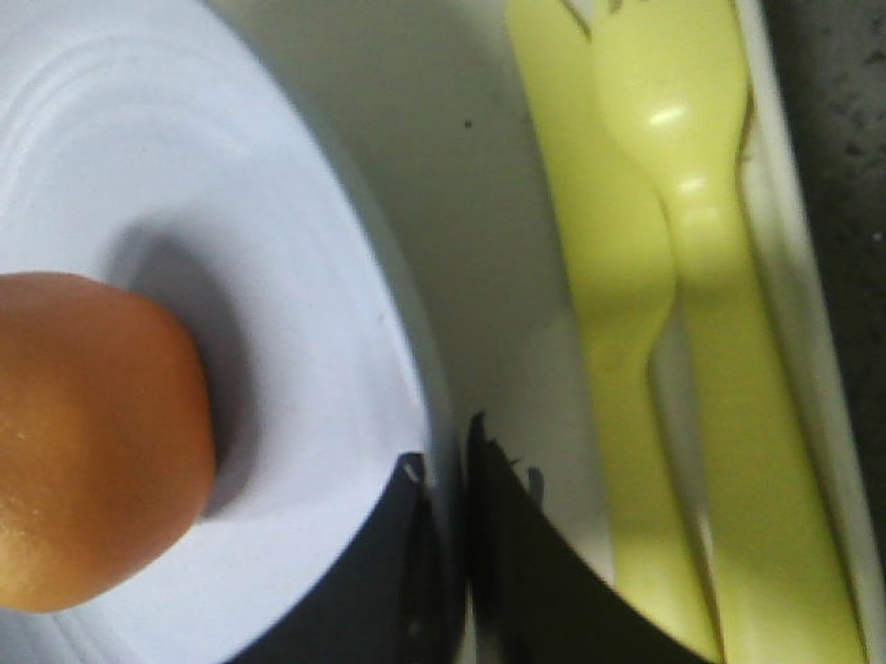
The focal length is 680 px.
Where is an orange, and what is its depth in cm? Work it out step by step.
Location: (108, 455)
Endpoints: (107, 287), (107, 588)
Size in pixels = 588 - 287 = 301 px
Physical size ≈ 6.3 cm
Distance = focal length · physical size / size in pixels = 680 · 6.3 / 301 = 14.2 cm
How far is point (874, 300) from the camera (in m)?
0.113
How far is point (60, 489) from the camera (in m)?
0.127
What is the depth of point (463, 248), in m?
0.158
